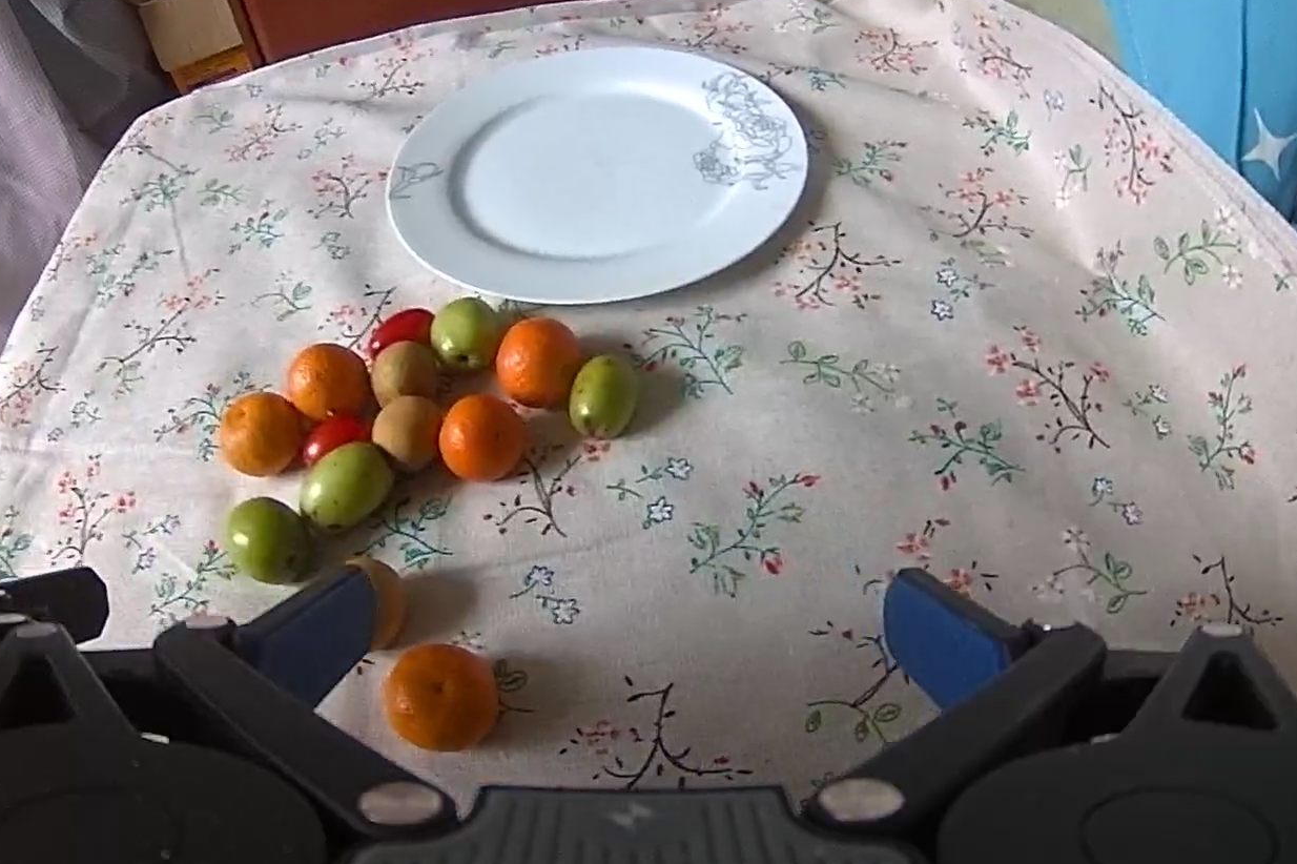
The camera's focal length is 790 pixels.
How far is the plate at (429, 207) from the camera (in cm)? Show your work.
Real size ≈ 20.4 cm
Edges: (385, 203), (810, 149)
Size in the image = sqrt((810 - 385)^2 + (203 - 149)^2) = 428 px
Depth = focal length * real size / size in the image = 790 * 20.4 / 428 = 37.7 cm
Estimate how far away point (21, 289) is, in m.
0.569
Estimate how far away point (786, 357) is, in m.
0.296
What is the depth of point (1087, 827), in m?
0.048
